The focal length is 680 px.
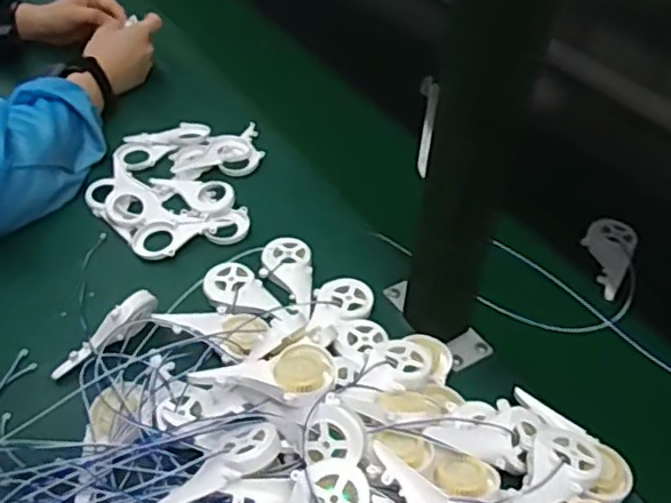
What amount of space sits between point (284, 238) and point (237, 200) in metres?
0.08

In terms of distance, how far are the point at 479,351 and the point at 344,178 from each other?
0.25 meters

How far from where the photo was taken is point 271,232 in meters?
0.64

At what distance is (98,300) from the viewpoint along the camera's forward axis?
1.887 ft

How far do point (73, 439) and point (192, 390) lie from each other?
88 millimetres

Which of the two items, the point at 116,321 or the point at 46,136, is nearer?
the point at 116,321

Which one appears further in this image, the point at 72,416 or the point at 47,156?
the point at 47,156

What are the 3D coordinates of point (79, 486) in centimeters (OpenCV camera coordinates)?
(-16.9, 15.5, 43.7)

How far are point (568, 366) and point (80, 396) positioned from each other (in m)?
0.58

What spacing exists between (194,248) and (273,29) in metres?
0.58

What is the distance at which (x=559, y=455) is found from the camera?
1.452 feet

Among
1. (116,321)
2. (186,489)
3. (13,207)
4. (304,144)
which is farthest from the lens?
(304,144)

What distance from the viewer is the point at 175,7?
1.03m

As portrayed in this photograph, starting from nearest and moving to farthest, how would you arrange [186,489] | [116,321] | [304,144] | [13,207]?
[186,489] < [116,321] < [13,207] < [304,144]

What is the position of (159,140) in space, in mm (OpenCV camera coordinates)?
(-199, -126, 753)

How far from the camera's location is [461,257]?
49.8 centimetres

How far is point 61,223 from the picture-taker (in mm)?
652

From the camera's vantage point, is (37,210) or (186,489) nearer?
(186,489)

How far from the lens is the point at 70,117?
0.70 meters

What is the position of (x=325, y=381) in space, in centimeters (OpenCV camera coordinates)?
(-0.7, 8.7, 45.3)

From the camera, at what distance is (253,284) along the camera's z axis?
58.0cm

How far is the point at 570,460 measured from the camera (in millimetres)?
441

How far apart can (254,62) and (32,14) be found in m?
0.30
